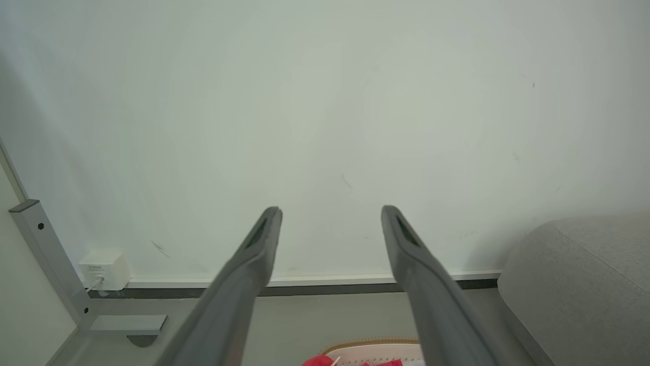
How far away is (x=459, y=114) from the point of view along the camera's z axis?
54.1cm

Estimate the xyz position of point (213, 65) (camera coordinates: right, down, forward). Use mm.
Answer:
(-213, -247, 469)

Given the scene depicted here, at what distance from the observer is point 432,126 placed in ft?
1.801

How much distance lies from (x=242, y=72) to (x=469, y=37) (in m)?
0.452

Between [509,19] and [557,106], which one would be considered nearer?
[509,19]

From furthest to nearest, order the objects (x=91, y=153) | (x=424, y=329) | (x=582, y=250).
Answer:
(x=91, y=153) > (x=582, y=250) > (x=424, y=329)

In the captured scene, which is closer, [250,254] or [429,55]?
[250,254]

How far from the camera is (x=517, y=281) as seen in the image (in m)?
0.574

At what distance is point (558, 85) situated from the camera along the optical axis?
0.525 m

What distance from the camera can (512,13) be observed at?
46.0cm

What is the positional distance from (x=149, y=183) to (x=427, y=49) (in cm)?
66.6

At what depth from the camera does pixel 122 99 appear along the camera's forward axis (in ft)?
1.583

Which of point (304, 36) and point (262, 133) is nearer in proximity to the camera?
point (304, 36)

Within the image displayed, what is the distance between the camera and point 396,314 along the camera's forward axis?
2.283 ft

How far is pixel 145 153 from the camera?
0.531 m

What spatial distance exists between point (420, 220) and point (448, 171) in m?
0.146

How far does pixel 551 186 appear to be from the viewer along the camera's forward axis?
64.0 centimetres

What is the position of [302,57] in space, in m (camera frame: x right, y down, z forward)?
(-0.042, -0.264, 0.474)

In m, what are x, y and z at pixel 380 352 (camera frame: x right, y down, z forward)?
(0.109, 0.310, 0.477)

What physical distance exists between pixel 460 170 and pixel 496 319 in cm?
44.7

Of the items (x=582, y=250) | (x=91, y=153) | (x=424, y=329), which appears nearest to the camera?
(x=424, y=329)

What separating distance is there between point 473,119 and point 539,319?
17.96 inches

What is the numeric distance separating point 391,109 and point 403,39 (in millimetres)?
132
